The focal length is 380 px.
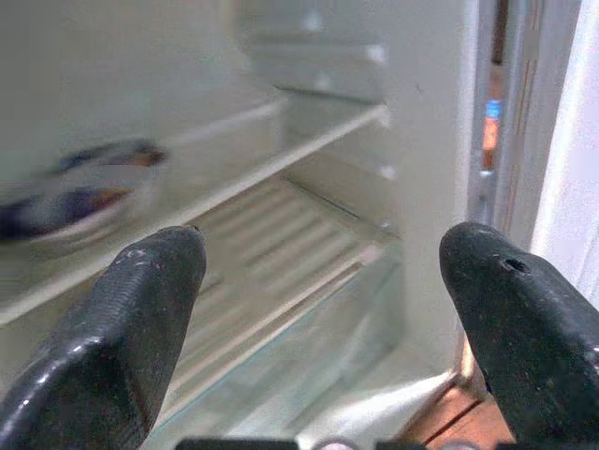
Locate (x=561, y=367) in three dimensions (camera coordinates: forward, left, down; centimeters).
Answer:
(6.0, -4.2, 2.3)

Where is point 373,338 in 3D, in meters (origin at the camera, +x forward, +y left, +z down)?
(0.583, -0.110, 0.179)

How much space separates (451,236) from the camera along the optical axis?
0.324 feet

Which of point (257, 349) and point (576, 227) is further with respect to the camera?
point (257, 349)

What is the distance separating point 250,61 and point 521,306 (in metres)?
0.462

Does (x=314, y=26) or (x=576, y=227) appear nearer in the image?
(x=576, y=227)

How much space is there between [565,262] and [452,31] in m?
0.200

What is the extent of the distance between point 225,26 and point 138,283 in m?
0.476

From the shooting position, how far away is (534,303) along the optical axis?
0.066 meters

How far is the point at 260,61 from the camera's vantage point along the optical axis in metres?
0.449

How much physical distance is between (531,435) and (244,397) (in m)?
0.408

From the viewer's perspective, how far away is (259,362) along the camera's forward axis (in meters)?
0.420

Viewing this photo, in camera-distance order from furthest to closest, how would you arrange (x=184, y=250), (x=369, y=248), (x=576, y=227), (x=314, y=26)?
(x=369, y=248), (x=314, y=26), (x=576, y=227), (x=184, y=250)

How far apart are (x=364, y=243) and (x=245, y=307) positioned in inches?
6.11

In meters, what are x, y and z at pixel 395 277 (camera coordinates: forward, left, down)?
(0.495, -0.121, 0.071)

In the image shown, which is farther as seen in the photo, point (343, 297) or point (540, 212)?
point (343, 297)

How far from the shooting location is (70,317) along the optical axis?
0.061m

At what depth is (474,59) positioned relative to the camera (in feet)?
0.880

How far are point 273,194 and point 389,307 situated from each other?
232 mm

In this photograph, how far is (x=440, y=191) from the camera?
35.9 centimetres

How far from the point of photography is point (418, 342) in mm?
545

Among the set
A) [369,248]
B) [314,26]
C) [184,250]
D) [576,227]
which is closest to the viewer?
[184,250]

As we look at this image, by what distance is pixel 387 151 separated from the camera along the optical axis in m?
0.379
